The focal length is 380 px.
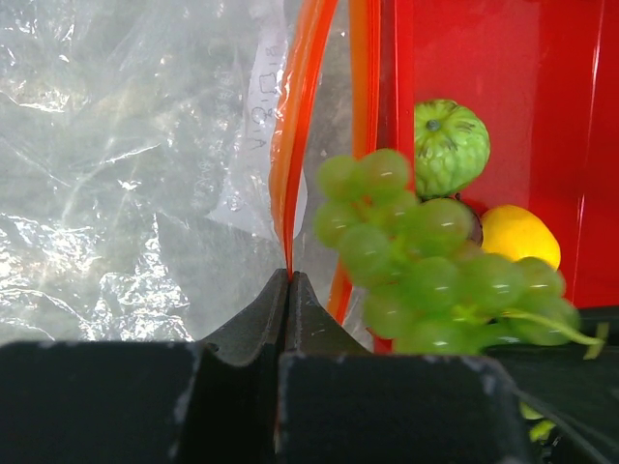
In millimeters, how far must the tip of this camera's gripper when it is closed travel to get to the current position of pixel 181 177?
160

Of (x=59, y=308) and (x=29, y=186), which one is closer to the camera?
(x=29, y=186)

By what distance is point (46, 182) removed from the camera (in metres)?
0.245

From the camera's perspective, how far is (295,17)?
0.275 meters

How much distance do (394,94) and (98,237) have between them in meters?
0.220

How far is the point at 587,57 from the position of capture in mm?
367

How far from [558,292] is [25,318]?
1.014 ft

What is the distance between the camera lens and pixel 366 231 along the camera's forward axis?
12.8 centimetres

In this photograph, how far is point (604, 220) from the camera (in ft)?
1.267

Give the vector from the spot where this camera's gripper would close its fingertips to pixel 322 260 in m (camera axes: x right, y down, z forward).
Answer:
(0.018, 0.004, 0.172)

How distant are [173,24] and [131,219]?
0.445 feet

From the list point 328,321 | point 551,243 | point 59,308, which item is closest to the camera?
point 328,321

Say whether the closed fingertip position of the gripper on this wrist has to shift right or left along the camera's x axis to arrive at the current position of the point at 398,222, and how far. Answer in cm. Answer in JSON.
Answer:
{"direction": "right", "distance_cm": 3.7}

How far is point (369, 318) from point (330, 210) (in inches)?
1.64

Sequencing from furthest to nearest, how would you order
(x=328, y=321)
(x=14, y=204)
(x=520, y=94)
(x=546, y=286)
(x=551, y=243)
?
(x=520, y=94), (x=551, y=243), (x=14, y=204), (x=546, y=286), (x=328, y=321)

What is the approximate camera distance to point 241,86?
27.3 centimetres

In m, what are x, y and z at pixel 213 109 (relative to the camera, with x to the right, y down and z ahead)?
(-0.068, -0.089, 0.270)

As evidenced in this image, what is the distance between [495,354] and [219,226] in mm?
214

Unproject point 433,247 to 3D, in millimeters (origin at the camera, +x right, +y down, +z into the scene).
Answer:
(42, 5, 127)

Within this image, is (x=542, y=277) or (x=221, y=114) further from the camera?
(x=221, y=114)

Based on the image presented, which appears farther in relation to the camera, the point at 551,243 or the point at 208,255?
the point at 551,243

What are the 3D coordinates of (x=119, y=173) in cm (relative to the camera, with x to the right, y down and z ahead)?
(-12.9, -4.2, 25.8)

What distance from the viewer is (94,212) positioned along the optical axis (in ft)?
0.844

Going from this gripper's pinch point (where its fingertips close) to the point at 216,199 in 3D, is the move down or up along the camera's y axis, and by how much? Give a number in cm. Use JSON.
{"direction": "up", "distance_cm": 4.4}

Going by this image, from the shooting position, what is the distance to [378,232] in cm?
12.8

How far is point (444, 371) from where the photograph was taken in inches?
1.26

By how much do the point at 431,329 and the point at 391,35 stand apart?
0.182 metres
